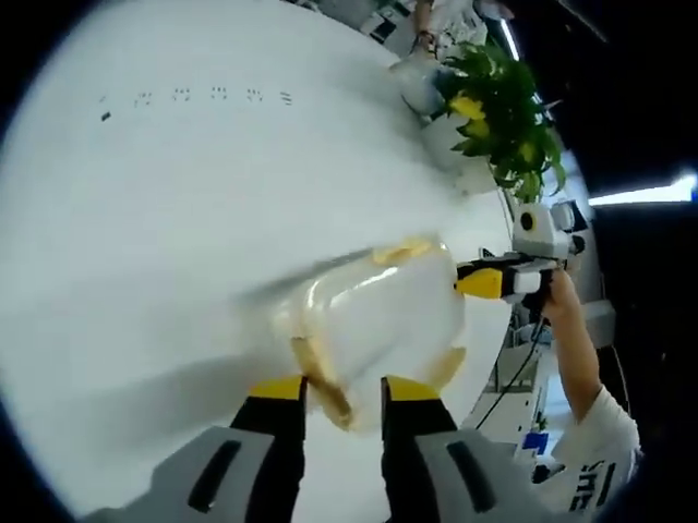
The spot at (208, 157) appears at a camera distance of 6.0 in.
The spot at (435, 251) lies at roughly 8.9 in from the camera.
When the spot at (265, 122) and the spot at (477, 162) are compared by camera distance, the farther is the spot at (477, 162).
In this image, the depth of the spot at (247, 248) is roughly 6.5 in.
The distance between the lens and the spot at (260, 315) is 6.3 in.
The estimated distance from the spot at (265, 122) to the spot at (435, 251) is 8.8 in.
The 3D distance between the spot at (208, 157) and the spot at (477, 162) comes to 18.6 in.
